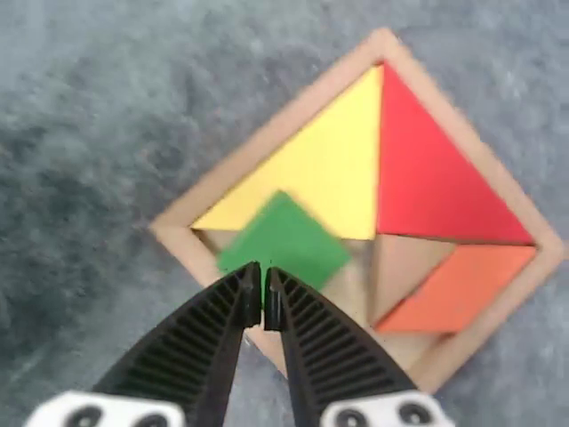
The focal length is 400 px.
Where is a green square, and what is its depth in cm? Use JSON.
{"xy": [283, 241], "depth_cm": 15.2}
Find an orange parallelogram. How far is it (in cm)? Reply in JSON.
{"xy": [462, 288], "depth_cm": 16.2}
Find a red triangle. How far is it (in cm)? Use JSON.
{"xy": [427, 178], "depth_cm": 16.2}
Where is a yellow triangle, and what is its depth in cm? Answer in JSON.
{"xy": [311, 160], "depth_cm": 15.6}
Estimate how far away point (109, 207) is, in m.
0.153
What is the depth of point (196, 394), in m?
0.080
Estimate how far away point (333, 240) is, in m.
0.155
